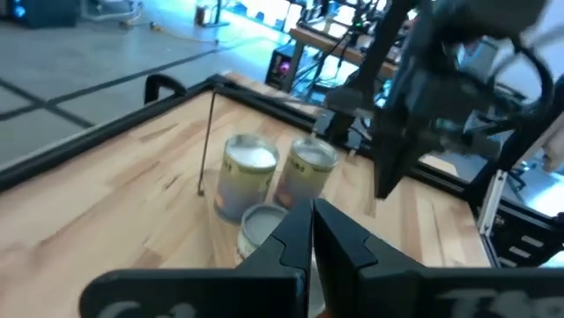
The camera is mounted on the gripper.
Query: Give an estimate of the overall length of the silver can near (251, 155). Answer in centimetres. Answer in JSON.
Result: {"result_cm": 11.4}
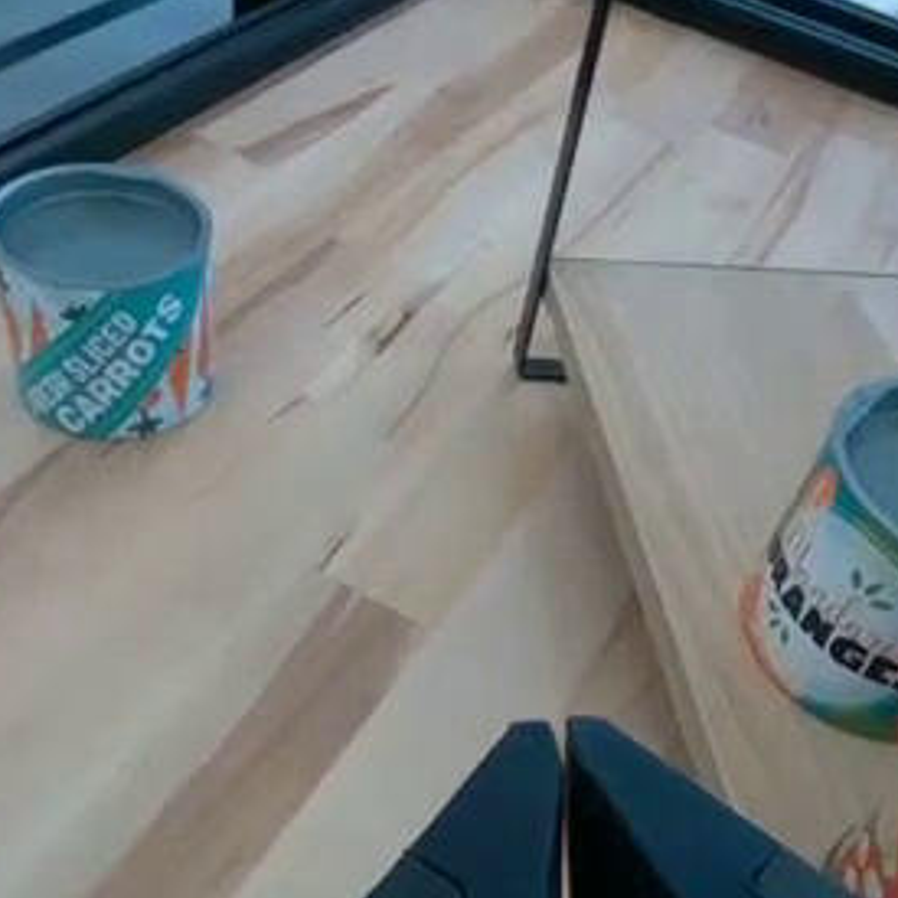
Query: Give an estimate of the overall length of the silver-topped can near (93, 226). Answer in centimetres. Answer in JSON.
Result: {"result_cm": 8.4}
